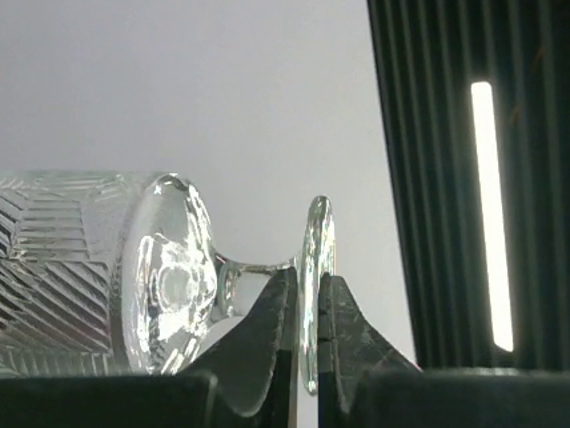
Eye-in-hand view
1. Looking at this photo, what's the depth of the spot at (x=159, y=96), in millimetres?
750 millimetres.
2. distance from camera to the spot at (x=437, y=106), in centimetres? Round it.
306 centimetres.
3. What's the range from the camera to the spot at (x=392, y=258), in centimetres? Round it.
91 centimetres.
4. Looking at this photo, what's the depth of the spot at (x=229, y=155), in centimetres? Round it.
79 centimetres.
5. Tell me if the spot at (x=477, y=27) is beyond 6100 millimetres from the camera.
No.
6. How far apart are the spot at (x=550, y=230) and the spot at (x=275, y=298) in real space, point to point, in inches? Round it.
106 inches.
